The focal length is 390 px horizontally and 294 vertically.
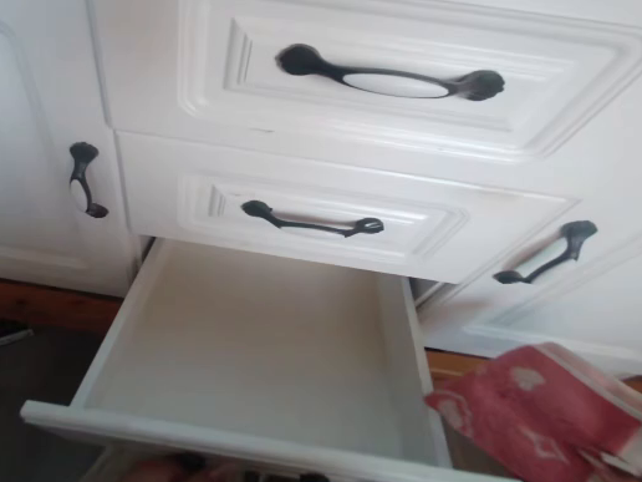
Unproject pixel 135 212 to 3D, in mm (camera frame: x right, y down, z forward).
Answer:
(-205, -36, 408)

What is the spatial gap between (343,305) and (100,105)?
0.517m

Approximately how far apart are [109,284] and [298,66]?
56.6cm

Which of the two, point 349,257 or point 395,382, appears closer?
point 349,257

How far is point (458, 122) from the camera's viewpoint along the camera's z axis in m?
0.269

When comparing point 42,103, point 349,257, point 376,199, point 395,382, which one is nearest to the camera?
point 42,103

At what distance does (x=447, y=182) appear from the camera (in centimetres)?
34.4

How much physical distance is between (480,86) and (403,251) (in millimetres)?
271

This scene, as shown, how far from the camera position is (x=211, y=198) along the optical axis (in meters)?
0.380

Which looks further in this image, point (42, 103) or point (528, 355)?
point (528, 355)

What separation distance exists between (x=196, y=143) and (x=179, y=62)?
0.095m

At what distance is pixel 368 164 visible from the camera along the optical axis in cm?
32.0

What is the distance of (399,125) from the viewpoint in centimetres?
27.1

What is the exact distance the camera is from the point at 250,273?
25.63 inches

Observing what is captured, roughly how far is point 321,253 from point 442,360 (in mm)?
435

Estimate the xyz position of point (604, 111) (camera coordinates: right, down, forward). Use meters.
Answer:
(0.180, -0.111, 0.263)

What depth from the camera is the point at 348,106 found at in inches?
9.86

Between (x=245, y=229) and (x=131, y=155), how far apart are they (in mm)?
163

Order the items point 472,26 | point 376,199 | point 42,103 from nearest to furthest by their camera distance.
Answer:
point 472,26, point 42,103, point 376,199

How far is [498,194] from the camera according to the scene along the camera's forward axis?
36.3 cm

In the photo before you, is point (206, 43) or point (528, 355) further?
point (528, 355)

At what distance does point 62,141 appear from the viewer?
302 mm

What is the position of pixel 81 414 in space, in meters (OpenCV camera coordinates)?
(-0.196, 0.184, 0.344)
